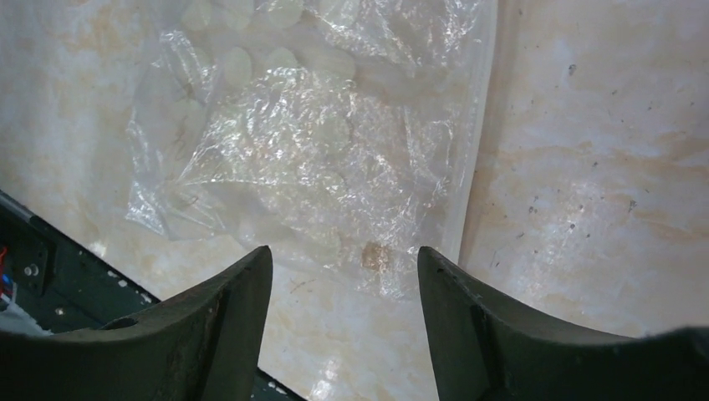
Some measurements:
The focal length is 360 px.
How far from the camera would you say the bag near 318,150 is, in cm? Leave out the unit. 26.5
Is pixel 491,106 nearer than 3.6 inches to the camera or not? No.
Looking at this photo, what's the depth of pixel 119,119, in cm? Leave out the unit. 33.0
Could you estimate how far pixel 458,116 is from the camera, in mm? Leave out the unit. 228
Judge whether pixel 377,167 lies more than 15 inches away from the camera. No.
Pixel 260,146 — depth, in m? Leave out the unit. 0.282
